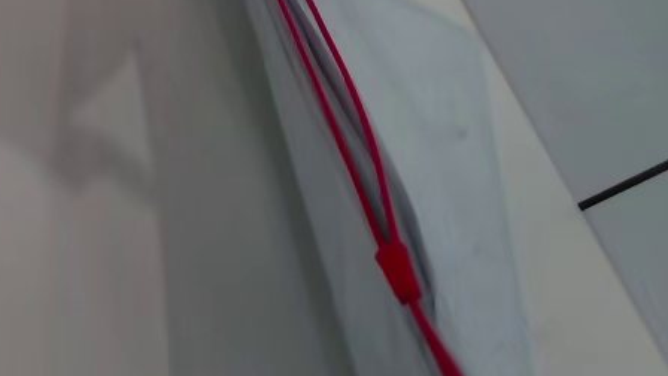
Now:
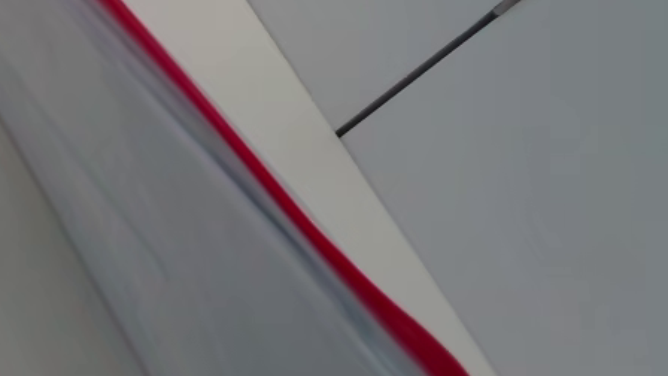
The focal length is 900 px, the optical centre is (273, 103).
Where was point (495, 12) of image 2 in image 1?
out of view
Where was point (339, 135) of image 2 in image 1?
[581, 207]
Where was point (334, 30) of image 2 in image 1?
[593, 92]
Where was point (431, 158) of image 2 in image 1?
out of view
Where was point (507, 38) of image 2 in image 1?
out of view
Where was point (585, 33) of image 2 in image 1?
out of view
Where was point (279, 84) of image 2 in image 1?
[524, 145]
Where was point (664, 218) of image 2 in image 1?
out of view
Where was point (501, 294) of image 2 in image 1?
out of view
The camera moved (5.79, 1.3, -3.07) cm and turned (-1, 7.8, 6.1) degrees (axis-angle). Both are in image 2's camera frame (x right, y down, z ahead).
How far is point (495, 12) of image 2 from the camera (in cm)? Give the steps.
In image 1: out of view, so can't triangulate
Depth by eye ≈ 41.9 cm
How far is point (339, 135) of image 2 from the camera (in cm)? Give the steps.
In image 1: (581, 207)
Lens distortion: small
With the camera's turn undone = (581, 207) rotated by (1, -7.8, -6.1) degrees = (457, 162)
Shift in x = 457 − 339 = 118 px
Pixels from centre = 457 − 273 = 184 px
Depth = (focal length × move right − pixels from centre × move ahead) ÷ shift = (900 × 5.79 − 184 × (-3.07)) ÷ 118 = (5211 − (-564.88)) ÷ 118 = 5775.88 ÷ 118 = 48.9 cm
